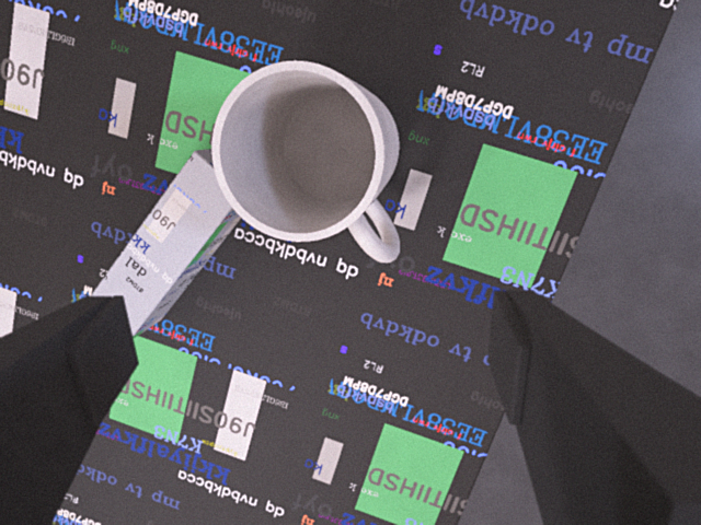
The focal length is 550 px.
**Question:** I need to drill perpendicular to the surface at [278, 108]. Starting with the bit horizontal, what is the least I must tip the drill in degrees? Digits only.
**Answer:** 1

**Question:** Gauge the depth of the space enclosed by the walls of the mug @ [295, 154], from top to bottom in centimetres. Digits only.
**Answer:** 10

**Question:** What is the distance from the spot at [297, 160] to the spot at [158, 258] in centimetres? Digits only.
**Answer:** 11

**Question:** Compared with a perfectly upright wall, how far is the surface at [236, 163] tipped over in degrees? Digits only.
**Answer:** 0

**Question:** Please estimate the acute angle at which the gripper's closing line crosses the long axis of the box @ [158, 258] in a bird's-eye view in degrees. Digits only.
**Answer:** 48

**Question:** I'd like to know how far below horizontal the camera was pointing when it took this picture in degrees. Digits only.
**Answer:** 73

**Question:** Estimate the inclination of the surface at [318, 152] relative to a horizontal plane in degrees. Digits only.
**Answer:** 0

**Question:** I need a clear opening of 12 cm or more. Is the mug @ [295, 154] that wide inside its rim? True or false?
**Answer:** False

